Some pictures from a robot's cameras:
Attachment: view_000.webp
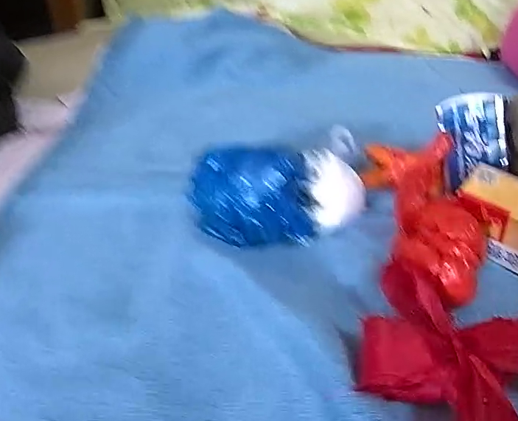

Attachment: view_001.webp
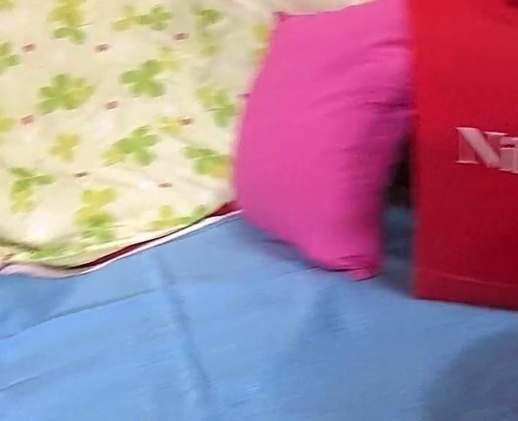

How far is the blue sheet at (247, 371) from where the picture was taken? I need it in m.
0.399

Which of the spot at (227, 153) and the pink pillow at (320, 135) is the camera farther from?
spot at (227, 153)

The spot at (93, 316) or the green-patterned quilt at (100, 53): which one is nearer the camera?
spot at (93, 316)

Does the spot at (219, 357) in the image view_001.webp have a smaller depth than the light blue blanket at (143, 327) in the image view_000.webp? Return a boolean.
False

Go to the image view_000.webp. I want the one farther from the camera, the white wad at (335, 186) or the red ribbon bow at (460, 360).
white wad

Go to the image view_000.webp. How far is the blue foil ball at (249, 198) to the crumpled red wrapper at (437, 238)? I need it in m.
0.124

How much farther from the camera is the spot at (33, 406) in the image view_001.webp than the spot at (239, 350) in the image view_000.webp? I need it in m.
0.175

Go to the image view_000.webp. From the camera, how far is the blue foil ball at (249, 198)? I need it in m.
0.304

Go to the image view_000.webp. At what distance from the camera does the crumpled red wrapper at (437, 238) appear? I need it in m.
0.263

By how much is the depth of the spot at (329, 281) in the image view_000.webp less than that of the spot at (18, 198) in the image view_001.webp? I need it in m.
0.567

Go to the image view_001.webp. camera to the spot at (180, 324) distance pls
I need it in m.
0.505

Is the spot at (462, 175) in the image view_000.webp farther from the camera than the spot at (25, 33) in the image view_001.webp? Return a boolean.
False

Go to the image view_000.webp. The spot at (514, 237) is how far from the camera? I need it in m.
0.270

